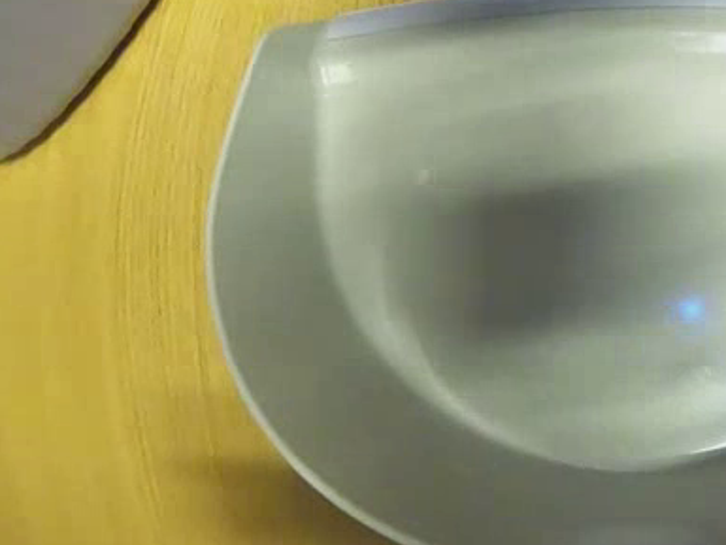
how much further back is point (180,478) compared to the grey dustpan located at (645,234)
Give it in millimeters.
110
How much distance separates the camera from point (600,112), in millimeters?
146
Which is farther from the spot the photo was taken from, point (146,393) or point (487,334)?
point (146,393)
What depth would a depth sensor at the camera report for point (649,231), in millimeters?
142
